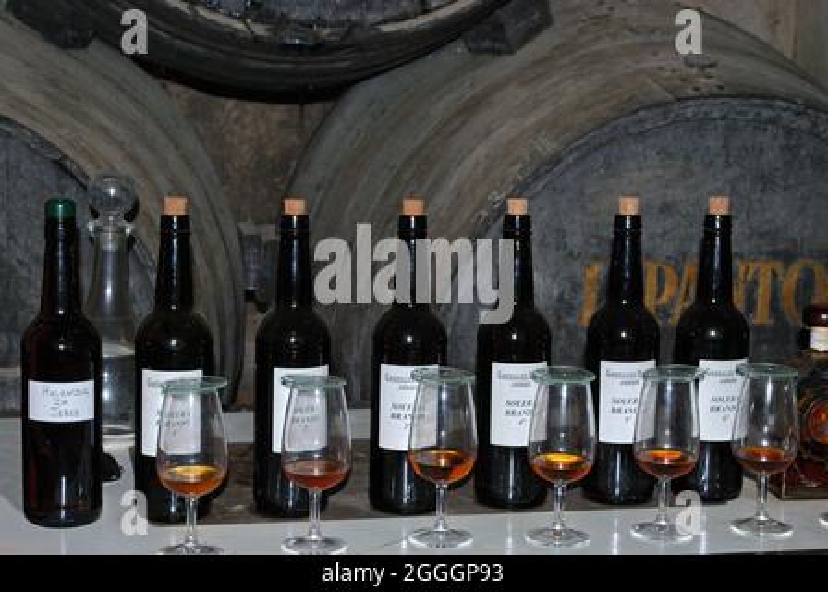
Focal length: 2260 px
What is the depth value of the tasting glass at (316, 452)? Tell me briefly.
Looking through the camera, the tasting glass at (316, 452) is about 2.0 meters away.

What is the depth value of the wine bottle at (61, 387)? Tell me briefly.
Looking through the camera, the wine bottle at (61, 387) is about 2.1 meters away.

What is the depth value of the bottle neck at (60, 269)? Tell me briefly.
Looking through the camera, the bottle neck at (60, 269) is about 2.1 meters away.

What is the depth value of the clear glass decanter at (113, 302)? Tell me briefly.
Looking through the camera, the clear glass decanter at (113, 302) is about 2.5 meters away.

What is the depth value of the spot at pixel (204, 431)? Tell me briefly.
Looking through the camera, the spot at pixel (204, 431) is about 2.0 meters away.

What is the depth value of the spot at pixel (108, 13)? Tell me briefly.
Looking through the camera, the spot at pixel (108, 13) is about 2.8 meters away.

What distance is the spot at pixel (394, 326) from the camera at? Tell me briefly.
The distance between the lens and the spot at pixel (394, 326) is 2.2 meters.

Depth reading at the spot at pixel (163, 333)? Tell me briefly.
From where the picture was taken, the spot at pixel (163, 333) is about 2.1 meters away.

